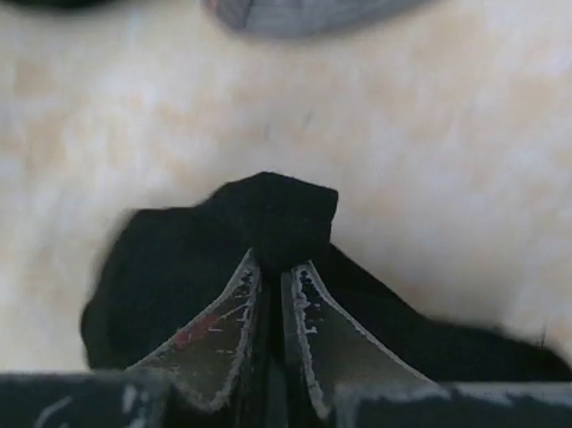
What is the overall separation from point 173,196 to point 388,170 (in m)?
0.128

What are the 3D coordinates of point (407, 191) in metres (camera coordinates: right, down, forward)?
(0.067, -0.013, 0.331)

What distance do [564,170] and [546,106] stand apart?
36mm

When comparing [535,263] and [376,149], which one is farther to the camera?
[376,149]

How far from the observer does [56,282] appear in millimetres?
370

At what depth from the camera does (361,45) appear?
34.8 centimetres

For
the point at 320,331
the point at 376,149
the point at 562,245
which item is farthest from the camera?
the point at 376,149

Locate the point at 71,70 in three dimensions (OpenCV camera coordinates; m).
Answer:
(-0.139, -0.094, 0.388)

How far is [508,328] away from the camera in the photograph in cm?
31.1

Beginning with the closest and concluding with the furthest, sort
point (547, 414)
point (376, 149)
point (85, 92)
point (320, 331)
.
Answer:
point (547, 414), point (320, 331), point (376, 149), point (85, 92)

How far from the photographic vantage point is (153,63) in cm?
37.6

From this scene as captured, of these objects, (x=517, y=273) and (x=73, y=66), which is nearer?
(x=517, y=273)

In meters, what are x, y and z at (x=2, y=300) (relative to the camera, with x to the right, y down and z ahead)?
(-0.175, 0.053, 0.376)

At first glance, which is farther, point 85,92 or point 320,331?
point 85,92

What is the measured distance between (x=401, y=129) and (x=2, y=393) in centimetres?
31.8

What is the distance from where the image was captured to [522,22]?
0.329 metres

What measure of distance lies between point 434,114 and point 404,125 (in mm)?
18

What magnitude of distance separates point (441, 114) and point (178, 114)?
15.7 cm

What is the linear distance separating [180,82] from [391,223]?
0.511ft

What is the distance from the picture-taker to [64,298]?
36.7cm

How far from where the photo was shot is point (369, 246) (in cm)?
33.2

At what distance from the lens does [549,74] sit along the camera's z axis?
32.3 cm

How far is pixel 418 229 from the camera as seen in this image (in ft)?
1.073
